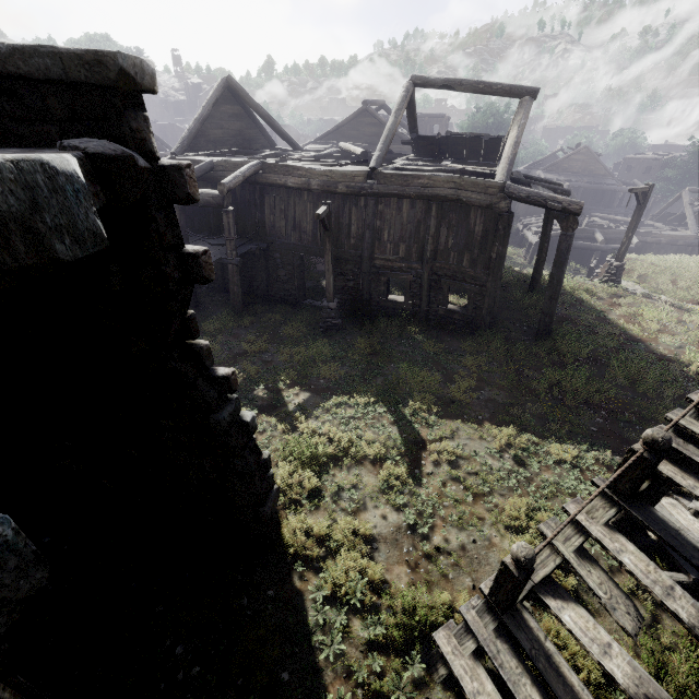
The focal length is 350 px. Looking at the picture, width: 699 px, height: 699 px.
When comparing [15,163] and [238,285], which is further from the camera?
[238,285]

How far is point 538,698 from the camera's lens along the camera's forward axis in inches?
171

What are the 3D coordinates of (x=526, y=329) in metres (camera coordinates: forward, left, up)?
(14.06, -7.14, 0.81)

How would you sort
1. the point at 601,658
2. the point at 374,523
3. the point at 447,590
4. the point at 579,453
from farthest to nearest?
the point at 579,453 → the point at 374,523 → the point at 447,590 → the point at 601,658

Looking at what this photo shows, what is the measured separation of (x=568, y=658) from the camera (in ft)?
17.0

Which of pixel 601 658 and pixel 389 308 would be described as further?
pixel 389 308

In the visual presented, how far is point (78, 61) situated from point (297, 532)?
705 cm

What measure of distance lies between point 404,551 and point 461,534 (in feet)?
4.31

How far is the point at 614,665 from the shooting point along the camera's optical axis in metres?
4.13

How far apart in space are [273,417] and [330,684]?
5756 millimetres

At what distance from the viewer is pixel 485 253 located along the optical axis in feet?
41.0

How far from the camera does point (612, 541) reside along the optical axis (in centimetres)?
471

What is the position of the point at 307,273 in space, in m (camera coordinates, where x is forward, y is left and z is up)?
(19.61, 2.36, 4.26)

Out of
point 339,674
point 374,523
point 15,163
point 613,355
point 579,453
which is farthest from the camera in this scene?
point 613,355

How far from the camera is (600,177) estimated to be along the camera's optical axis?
42.4 meters

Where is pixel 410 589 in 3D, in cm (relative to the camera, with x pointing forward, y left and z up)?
(577, -100, -396)

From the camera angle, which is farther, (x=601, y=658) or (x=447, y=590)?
(x=447, y=590)

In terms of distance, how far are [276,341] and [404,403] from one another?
5581 millimetres

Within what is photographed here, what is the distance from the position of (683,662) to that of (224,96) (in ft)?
78.7

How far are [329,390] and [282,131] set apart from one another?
611 inches

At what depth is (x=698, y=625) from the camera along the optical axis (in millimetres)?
3947

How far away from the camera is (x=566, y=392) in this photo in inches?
421

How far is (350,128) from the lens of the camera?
27.1 m
